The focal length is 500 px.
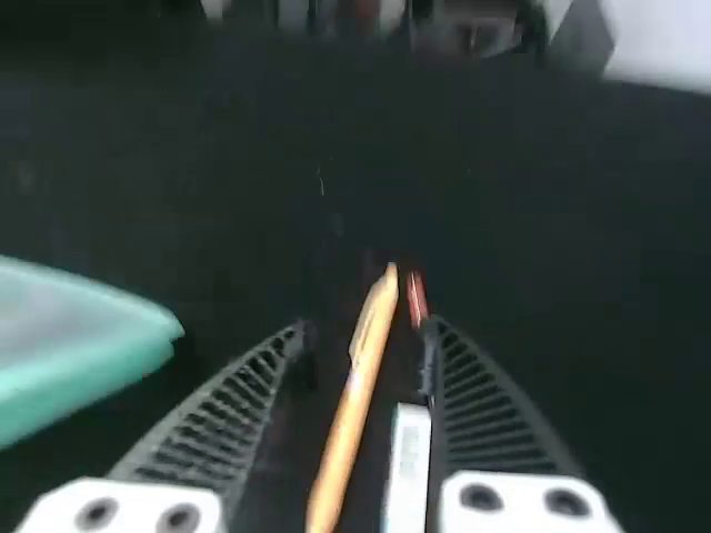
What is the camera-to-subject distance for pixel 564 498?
0.257 feet

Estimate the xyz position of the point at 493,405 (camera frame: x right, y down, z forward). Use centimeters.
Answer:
(2.5, 2.7, 9.8)

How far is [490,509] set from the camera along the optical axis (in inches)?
3.06

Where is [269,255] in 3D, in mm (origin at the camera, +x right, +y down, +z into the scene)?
(-60, -7, 311)

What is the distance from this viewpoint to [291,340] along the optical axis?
0.398 feet

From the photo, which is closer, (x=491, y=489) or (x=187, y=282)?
(x=491, y=489)

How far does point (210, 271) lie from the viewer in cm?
30.0

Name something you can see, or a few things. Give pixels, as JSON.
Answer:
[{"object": "red-brown pen", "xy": [416, 298]}, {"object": "yellow pen", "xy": [353, 395]}, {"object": "white eraser", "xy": [408, 466]}]

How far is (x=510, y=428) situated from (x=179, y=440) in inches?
2.35

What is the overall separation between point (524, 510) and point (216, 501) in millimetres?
46

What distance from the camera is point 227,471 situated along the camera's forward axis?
0.085 m

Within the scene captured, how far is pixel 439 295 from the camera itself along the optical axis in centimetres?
30.8

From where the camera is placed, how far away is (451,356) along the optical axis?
0.374 feet

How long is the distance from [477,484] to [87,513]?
0.059 meters

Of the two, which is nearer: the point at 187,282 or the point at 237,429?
the point at 237,429

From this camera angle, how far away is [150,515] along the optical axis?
0.072 meters

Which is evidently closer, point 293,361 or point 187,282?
point 293,361

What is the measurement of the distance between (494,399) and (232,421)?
0.051 metres
